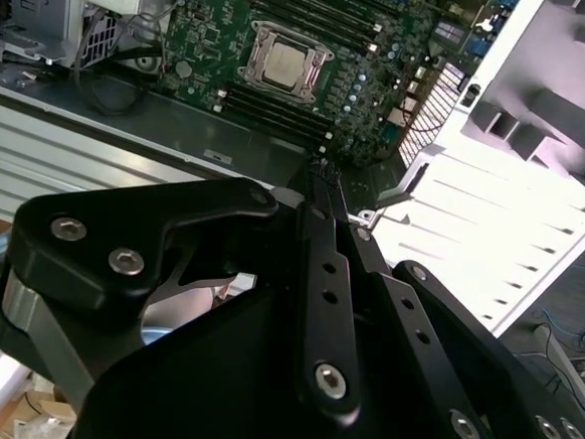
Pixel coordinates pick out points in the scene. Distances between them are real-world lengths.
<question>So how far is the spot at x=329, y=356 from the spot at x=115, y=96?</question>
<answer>46.1cm</answer>
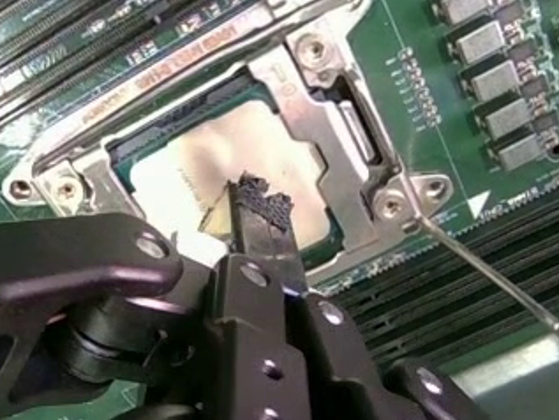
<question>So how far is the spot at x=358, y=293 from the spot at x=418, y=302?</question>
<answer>1.8cm</answer>
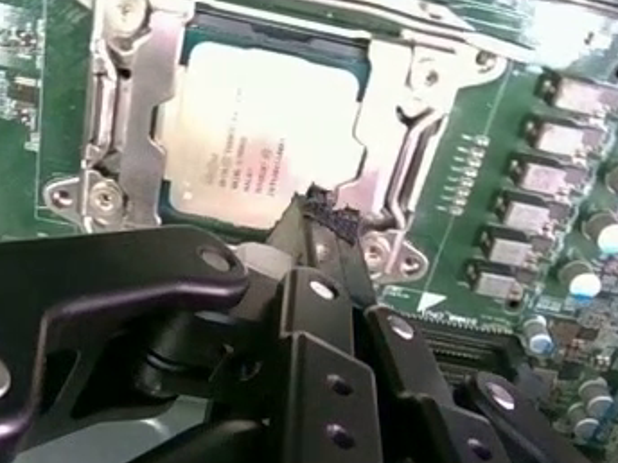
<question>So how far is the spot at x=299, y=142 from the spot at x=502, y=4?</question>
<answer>5.4cm</answer>
